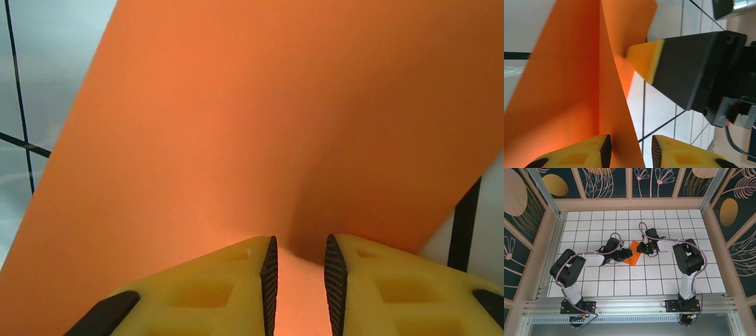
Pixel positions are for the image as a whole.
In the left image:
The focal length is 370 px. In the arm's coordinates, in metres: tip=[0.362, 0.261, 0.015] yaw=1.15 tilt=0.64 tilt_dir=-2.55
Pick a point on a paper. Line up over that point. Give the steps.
Paper: pixel (296, 258)
Going straight down, the gripper lands at: (311, 247)
Offset right in the image: about -0.005 m
Offset up in the image: about -0.004 m
Image right, in the arm's axes = (cos(yaw), sin(yaw)) = (cos(1.15), sin(1.15)) = (0.408, 0.913)
Image up, in the arm's axes = (-sin(yaw), cos(yaw)) = (-0.913, 0.408)
Move = offset right * image right + offset up * image up = -0.005 * (0.408, 0.913) + (-0.004) * (-0.913, 0.408) = (0.002, -0.006) m
Goal = tip + move = (0.362, 0.261) + (0.002, -0.006) = (0.364, 0.255) m
Length of the move = sqrt(0.002^2 + (-0.006)^2) = 0.006 m
Lined up before the move (within 0.02 m)? 0.006 < 0.02, so yes
